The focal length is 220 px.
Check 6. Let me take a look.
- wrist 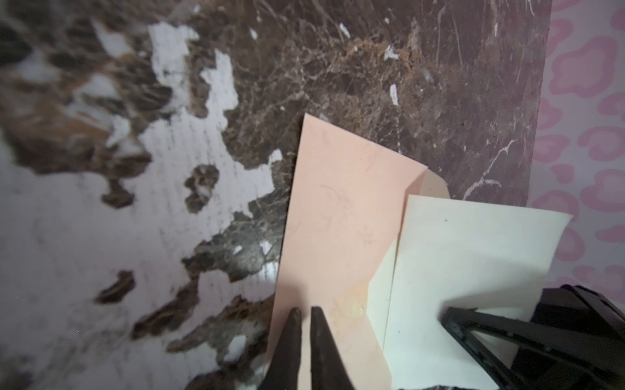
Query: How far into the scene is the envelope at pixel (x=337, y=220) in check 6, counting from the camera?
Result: 10.6 centimetres
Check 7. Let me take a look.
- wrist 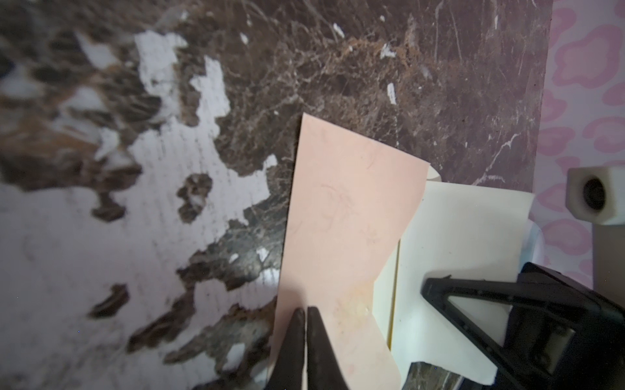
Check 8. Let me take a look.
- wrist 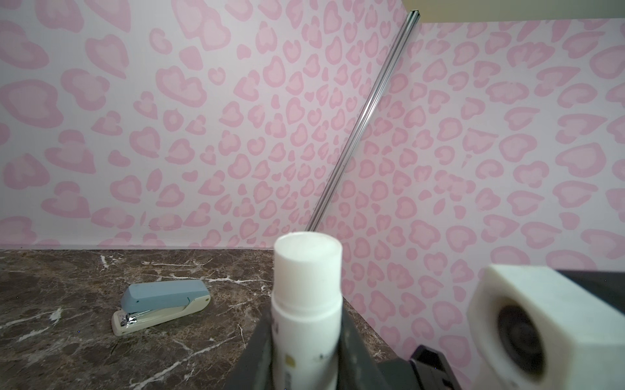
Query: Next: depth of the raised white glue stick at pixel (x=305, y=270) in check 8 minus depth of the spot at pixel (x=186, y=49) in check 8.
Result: -40.1 centimetres
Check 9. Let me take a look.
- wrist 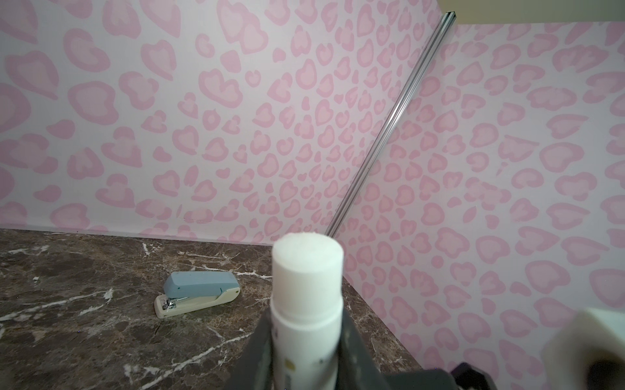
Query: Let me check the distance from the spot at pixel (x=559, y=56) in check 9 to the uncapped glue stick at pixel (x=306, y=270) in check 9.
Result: 92.2 centimetres
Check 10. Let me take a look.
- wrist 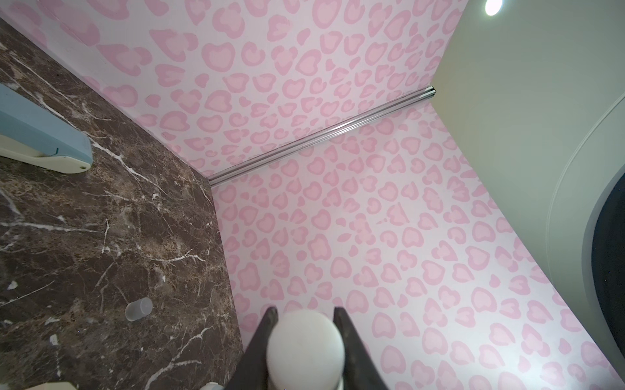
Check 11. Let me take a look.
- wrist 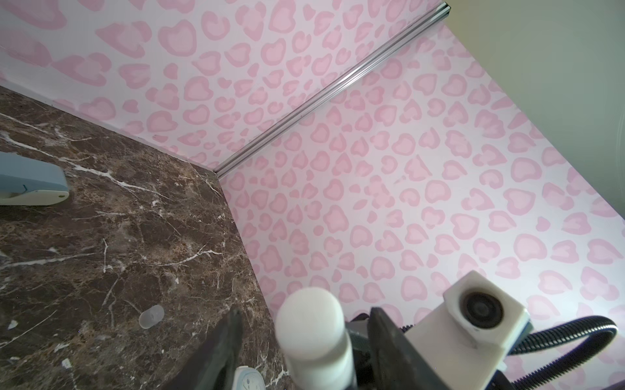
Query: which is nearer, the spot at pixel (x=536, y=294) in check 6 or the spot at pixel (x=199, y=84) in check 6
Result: the spot at pixel (x=199, y=84) in check 6
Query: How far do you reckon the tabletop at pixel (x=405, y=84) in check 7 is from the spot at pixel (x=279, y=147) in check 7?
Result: 9.5 centimetres
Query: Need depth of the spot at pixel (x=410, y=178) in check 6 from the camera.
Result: 14.2 centimetres
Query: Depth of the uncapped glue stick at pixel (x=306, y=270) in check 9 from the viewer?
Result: 6.2 centimetres
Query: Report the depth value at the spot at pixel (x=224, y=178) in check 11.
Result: 86.4 centimetres
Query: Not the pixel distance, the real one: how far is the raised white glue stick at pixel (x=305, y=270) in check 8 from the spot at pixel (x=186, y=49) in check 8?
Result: 56.4 centimetres
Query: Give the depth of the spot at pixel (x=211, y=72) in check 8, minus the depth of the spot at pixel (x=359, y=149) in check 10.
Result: -35.7 centimetres
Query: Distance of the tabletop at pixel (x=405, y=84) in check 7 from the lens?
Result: 12.9 centimetres
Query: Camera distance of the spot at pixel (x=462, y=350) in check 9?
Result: 59.8 centimetres
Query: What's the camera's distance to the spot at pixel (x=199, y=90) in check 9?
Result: 48.8 centimetres
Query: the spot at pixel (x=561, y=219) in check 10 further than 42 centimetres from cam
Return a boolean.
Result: true
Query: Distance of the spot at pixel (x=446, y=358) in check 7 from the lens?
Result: 16.1 centimetres
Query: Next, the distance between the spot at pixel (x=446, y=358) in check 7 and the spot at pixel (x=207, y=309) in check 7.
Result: 18.0 centimetres
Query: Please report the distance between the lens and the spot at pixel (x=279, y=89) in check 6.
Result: 8.1 centimetres
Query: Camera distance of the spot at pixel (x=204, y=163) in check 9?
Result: 55.9 centimetres
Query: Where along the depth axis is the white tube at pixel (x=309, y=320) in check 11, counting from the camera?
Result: 7.3 centimetres
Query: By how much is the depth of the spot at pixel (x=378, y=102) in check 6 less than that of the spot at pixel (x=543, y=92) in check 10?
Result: 43.8 centimetres
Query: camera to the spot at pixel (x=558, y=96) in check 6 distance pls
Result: 41.7 centimetres
